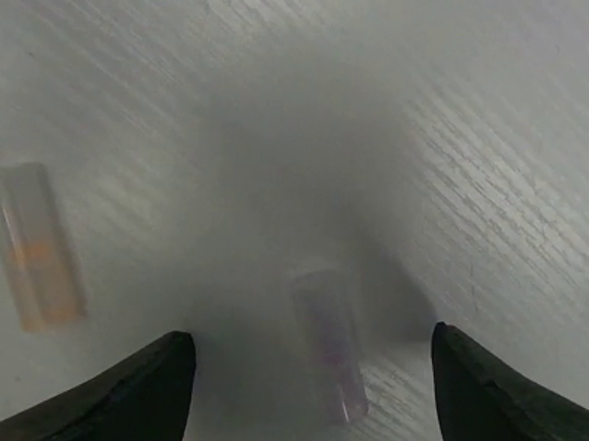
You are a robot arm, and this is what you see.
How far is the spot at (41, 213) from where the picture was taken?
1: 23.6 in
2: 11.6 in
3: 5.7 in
3
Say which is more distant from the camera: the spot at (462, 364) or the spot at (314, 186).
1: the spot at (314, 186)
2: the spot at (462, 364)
1
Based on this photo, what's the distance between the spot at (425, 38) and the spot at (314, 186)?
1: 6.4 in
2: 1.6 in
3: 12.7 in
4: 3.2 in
2
